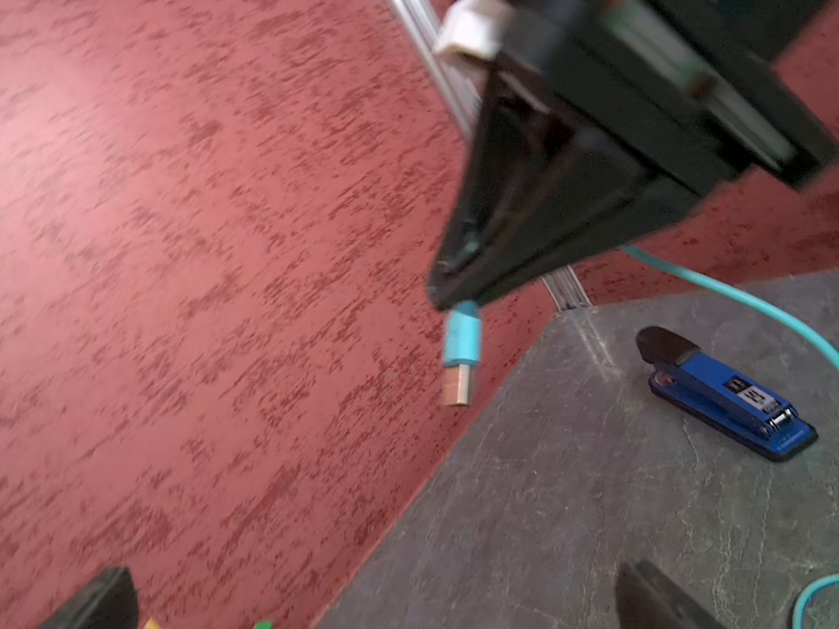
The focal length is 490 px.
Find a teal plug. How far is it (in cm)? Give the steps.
Pixel: (463, 320)
Edge pixels: (457, 405), (466, 301)
Span in pixels = √((466 − 457)² + (405 − 301)²) = 104 px
Physical span ≈ 3.3 cm
Depth = focal length × physical span / span in pixels = 490 × 3.3 / 104 = 15.5 cm
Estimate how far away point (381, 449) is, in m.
0.602
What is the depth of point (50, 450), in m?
0.432
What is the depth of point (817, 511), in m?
0.318
